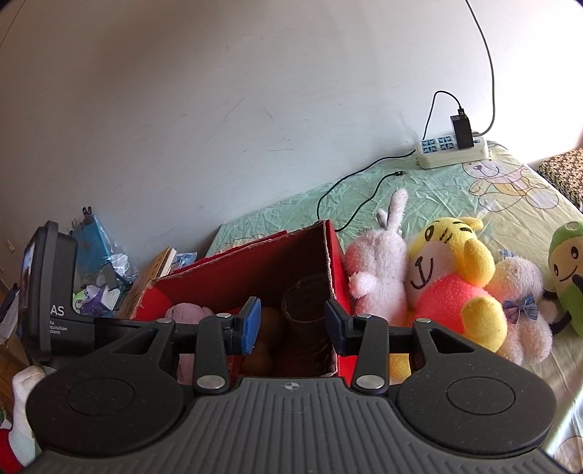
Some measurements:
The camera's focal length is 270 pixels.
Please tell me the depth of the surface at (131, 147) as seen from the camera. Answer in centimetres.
64.1cm
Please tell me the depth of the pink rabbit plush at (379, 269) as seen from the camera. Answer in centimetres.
25.7cm
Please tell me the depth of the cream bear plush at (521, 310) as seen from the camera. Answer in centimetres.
18.4cm
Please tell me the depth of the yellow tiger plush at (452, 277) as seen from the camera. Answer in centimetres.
22.2cm
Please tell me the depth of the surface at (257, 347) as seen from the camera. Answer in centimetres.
31.4cm
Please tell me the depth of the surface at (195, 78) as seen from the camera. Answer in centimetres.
53.9cm
